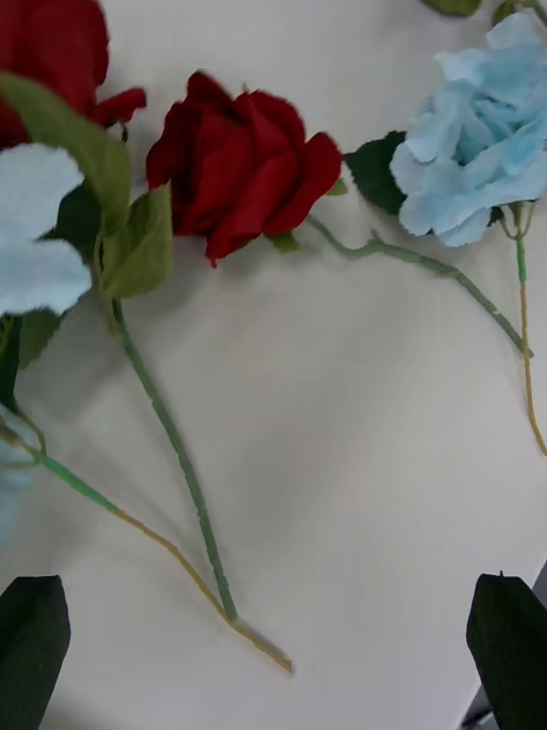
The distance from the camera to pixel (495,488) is 339 mm.
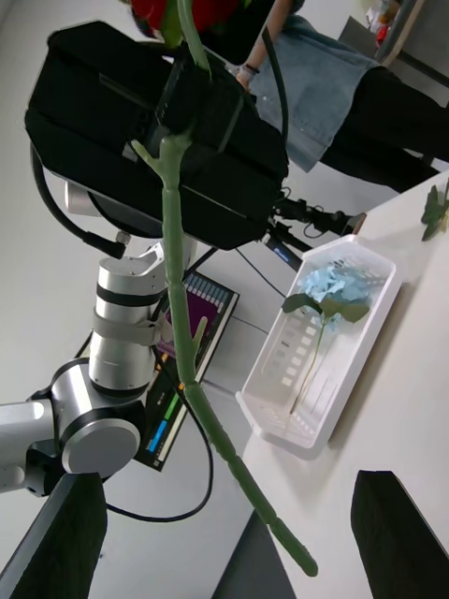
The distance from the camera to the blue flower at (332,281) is 702 mm.
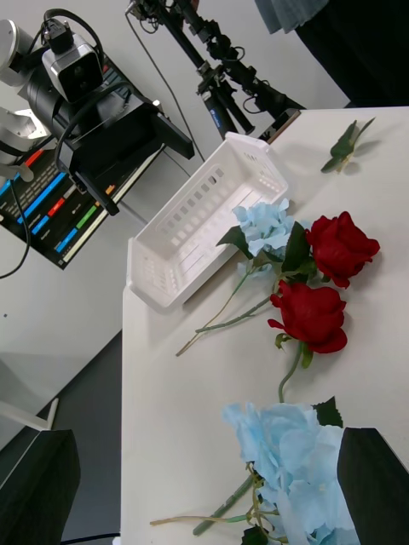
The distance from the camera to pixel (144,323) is 786 mm.
